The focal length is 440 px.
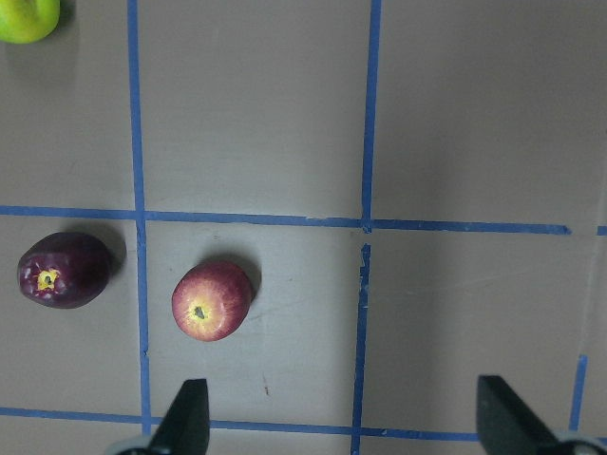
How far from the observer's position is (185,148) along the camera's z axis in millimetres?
457

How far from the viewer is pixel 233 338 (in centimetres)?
49.0

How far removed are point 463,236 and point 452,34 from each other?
201 millimetres

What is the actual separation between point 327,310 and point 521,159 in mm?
253

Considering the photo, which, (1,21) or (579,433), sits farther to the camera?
(579,433)

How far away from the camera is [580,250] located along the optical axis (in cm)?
45.4

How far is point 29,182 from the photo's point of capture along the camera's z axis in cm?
47.1

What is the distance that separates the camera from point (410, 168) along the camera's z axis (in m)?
0.45

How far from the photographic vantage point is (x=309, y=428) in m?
0.50

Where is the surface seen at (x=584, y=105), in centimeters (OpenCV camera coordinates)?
(27.7, -12.0, 43.2)

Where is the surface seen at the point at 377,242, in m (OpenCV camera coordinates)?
(0.078, 0.016, 0.464)

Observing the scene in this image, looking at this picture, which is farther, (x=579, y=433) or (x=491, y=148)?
(x=579, y=433)

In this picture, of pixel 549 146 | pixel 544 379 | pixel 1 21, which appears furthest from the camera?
pixel 544 379

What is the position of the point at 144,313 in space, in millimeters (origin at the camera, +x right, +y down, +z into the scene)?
(-176, 96, 490)

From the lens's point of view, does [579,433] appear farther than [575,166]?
Yes

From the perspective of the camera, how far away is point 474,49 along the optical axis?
1.407 ft

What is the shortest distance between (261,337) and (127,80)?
30.5cm

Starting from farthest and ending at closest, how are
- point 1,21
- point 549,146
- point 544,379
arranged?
1. point 544,379
2. point 549,146
3. point 1,21

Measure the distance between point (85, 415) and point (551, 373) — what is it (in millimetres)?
529

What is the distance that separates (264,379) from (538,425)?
1.359ft

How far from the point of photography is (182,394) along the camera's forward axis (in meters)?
0.13

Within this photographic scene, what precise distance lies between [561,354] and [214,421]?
39.2 centimetres

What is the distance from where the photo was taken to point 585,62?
1.397ft
